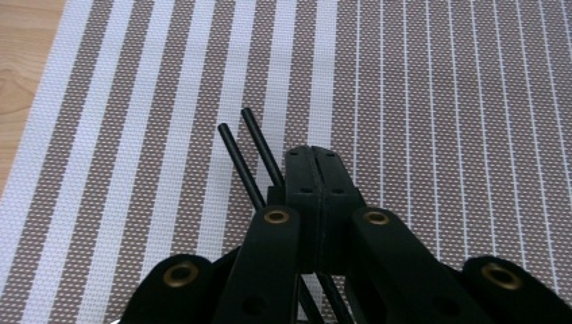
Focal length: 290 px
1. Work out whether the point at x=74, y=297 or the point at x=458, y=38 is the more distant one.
The point at x=458, y=38.
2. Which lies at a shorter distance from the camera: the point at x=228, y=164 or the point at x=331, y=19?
The point at x=228, y=164.
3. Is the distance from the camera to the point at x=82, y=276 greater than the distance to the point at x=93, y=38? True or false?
False.
